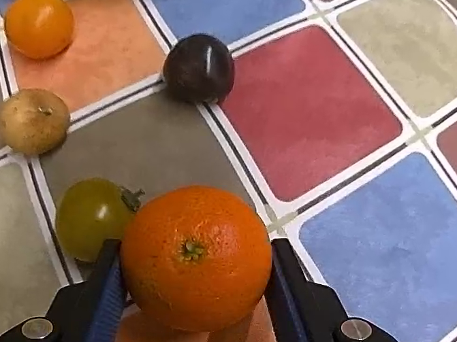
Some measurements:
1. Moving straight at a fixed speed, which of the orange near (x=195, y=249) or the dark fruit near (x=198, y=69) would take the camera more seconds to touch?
The dark fruit
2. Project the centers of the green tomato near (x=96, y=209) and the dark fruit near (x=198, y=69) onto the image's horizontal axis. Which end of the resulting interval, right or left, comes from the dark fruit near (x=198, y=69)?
Right
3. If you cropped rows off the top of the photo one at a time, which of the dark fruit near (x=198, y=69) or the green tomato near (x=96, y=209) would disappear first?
The dark fruit
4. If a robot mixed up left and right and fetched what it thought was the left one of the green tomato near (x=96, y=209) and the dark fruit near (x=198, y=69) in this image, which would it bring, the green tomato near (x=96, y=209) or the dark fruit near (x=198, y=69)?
The dark fruit
